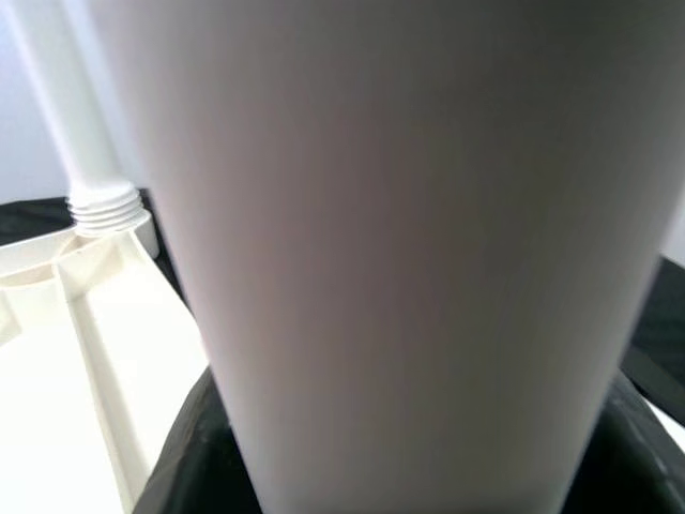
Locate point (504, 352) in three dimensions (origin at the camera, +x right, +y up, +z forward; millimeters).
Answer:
(19, -12, 51)

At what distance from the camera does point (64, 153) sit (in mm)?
410

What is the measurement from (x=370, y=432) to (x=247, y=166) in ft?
0.123

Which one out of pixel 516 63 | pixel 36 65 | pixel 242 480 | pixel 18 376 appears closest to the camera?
pixel 516 63

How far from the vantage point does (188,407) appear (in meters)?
0.067

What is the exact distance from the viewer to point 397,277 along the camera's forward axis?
0.047 meters

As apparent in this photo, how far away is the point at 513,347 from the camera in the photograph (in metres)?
0.051

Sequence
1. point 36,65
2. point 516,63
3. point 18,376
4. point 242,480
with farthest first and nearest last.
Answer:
1. point 36,65
2. point 18,376
3. point 242,480
4. point 516,63

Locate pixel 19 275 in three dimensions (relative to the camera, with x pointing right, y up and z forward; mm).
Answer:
(-267, -20, 356)

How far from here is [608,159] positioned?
0.043 meters

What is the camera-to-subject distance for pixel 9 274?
14.01 inches

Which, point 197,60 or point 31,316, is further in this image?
point 31,316

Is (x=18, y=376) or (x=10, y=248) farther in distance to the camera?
(x=10, y=248)

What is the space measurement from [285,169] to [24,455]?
26.1 cm

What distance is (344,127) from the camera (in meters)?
0.041

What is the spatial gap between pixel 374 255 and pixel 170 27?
0.030m

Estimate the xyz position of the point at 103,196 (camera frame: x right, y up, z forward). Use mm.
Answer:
(-236, 54, 424)

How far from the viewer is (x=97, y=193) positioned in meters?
0.423

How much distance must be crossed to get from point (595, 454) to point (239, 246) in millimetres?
60

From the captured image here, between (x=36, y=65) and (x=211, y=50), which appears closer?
(x=211, y=50)

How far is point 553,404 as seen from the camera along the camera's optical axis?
0.057 metres

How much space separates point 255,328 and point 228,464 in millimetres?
24
